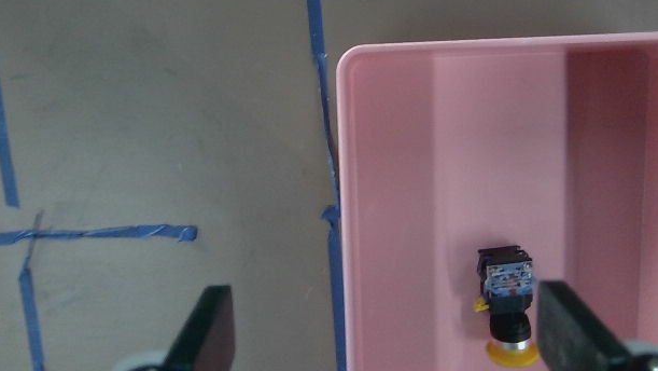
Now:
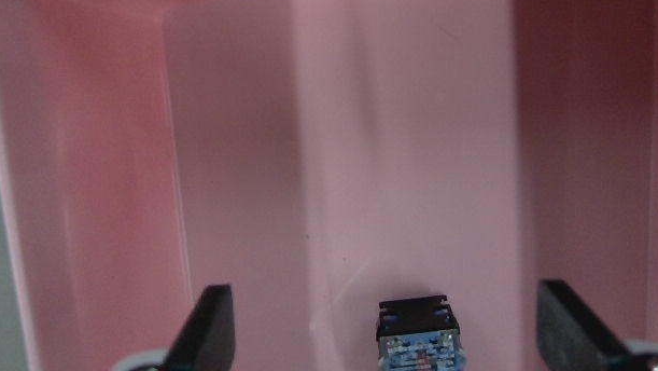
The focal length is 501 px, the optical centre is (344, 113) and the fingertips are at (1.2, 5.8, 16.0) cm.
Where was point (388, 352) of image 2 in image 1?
[491, 275]
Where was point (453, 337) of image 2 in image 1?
[530, 266]
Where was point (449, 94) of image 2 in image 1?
[525, 120]
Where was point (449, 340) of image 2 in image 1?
[528, 268]
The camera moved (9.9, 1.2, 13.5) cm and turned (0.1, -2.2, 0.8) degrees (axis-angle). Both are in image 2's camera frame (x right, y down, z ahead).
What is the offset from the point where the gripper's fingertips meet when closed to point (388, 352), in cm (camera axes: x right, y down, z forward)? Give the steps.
Match in image 1: (491, 275)
Lens distortion: small
Corrected for the turn = (491, 275) rotated by (-0.1, 2.2, -0.8) degrees = (515, 276)
Disparity in x = 515 - 388 = 127 px
Pixels from centre = 515 - 344 = 171 px
Depth = (focal length × move right - pixels from centre × move ahead) / disparity = (501 × 9.9 - 171 × 13.5) / 127 = (4959.9 - 2308.5) / 127 = 2651.4 / 127 = 20.9 cm
Right of the camera = (x - centre x) × depth / focal length = (388 - 344) × 20.9 / 501 = 1.8 cm
Down from the camera = (y - centre y) × depth / focal length = (352 - 113) × 20.9 / 501 = 10.0 cm
From the fingertips = (right, down, depth) - fingertips = (1.8, 10.0, 20.9) - (1.2, 5.8, 16.0) = (0.6, 4.2, 4.9) cm
If I closed now, would that point be between the fingertips? no
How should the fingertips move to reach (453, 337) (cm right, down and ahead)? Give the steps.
Match in image 1: (530, 266)
Lens distortion: small
Corrected for the turn = (530, 266) rotated by (-0.1, 2.2, -0.8) degrees = (554, 267)
Disparity in x = 554 - 453 = 101 px
Pixels from centre = 554 - 344 = 210 px
Depth = (focal length × move right - pixels from centre × move ahead) / disparity = (501 × 9.9 - 210 × 13.5) / 101 = (4959.9 - 2835) / 101 = 2124.9 / 101 = 21.0 cm
Right of the camera = (x - centre x) × depth / focal length = (453 - 344) × 21.0 / 501 = 4.6 cm
Down from the camera = (y - centre y) × depth / focal length = (337 - 113) × 21.0 / 501 = 9.4 cm
From the fingertips = (right, down, depth) - fingertips = (4.6, 9.4, 21.0) - (1.2, 5.8, 16.0) = (3.4, 3.6, 5.0) cm
If I closed now, would that point be between the fingertips? no
